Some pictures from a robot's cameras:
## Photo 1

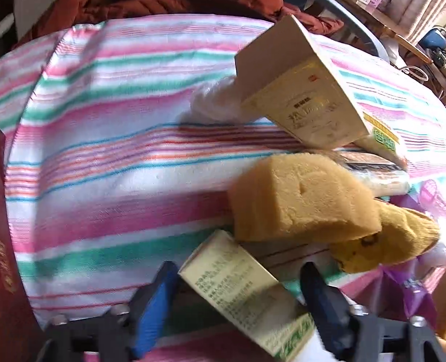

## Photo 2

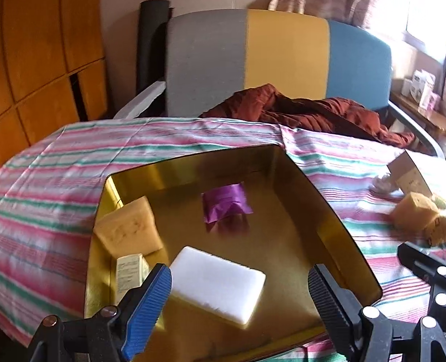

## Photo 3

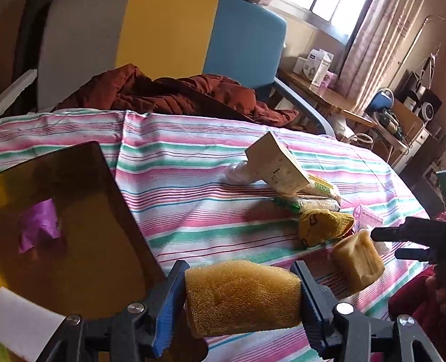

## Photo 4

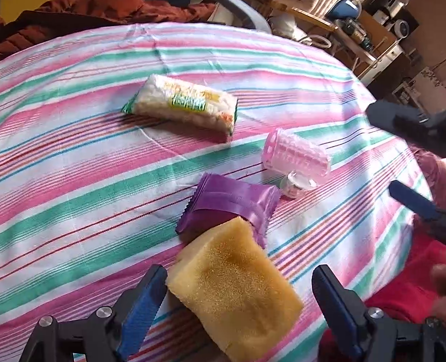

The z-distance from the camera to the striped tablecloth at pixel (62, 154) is 6.0in.
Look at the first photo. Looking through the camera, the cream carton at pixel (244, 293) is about 3.6in away.
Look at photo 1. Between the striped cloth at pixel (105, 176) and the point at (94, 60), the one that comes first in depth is the striped cloth at pixel (105, 176).
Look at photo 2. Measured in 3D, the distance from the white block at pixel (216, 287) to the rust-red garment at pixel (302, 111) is 23.2in.
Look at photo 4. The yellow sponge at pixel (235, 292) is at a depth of 4.2in.
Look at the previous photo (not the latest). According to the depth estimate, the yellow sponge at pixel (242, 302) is 3.4in from the camera.
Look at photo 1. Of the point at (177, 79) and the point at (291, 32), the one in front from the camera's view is the point at (291, 32).
